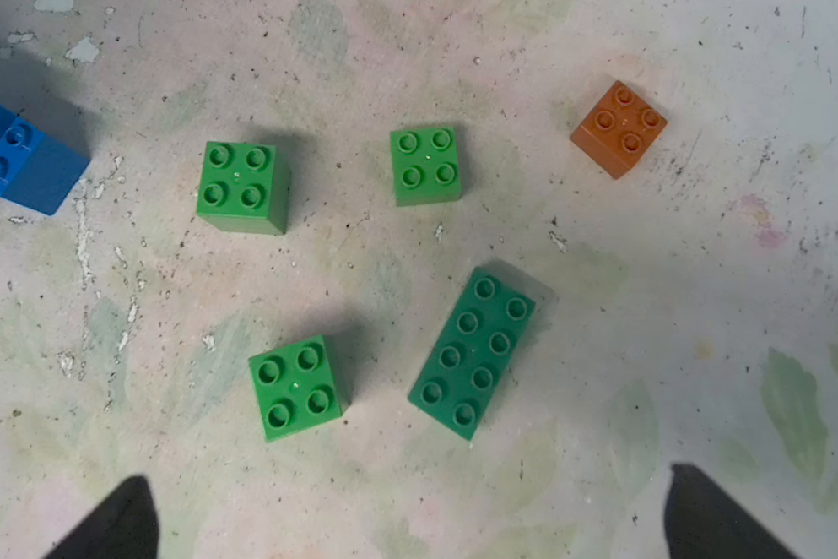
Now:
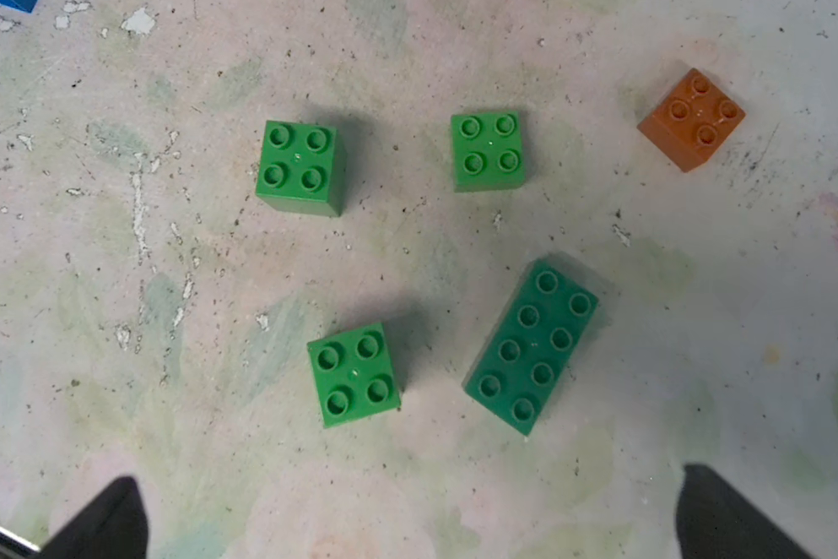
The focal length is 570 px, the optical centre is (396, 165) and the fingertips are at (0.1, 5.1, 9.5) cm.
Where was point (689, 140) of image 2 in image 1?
[616, 148]
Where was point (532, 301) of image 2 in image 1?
[471, 308]
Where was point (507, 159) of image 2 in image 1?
[444, 171]
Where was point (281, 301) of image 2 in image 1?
[227, 320]
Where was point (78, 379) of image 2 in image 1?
[20, 409]
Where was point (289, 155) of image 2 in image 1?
[228, 174]
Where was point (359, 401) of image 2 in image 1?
[300, 413]
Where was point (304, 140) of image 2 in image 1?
[243, 159]
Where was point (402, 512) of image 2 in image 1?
[350, 525]
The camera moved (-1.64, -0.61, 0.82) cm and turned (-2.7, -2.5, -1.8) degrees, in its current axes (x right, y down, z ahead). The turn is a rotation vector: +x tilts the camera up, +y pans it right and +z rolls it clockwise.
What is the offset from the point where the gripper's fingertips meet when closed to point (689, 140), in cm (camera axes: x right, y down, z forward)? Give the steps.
Match in image 1: (616, 148)
Lens distortion: small
Corrected for the turn = (616, 148) rotated by (2.7, 2.5, 1.8) degrees = (646, 128)
Shift in x = 646 - 689 = -43 px
Pixels from centre = 646 - 396 = 250 px
Depth = (focal length * move right - pixels from centre * move ahead) / shift = (570 * (-1.64) - 250 * 0.82) / (-43) = (-934.8 - 205) / (-43) = -1139.8 / (-43) = 26.5 cm
Right of the camera = (x - centre x) * depth / focal length = (689 - 396) * 26.5 / 570 = 13.6 cm
Down from the camera = (y - centre y) * depth / focal length = (140 - 165) * 26.5 / 570 = -1.2 cm
From the fingertips = (right, down, depth) - fingertips = (13.6, -1.2, 26.5) - (0.1, 5.1, 9.5) = (13.5, -6.3, 17.0) cm
If I closed now, would that point be between the fingertips? no
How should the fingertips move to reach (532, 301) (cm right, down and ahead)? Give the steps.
Match in image 1: (471, 308)
Lens distortion: small
Corrected for the turn = (471, 308) rotated by (2.7, 2.5, 1.8) degrees = (491, 283)
Shift in x = 491 - 532 = -41 px
Pixels from centre = 491 - 396 = 95 px
Depth = (focal length * move right - pixels from centre * move ahead) / shift = (570 * (-1.64) - 95 * 0.82) / (-41) = (-934.8 - 77.9) / (-41) = -1012.7 / (-41) = 24.7 cm
Right of the camera ~ 5.9 cm
Down from the camera ~ 5.5 cm
From the fingertips = (right, down, depth) - fingertips = (5.9, 5.5, 24.7) - (0.1, 5.1, 9.5) = (5.8, 0.4, 15.2) cm
If I closed now, would that point be between the fingertips? no
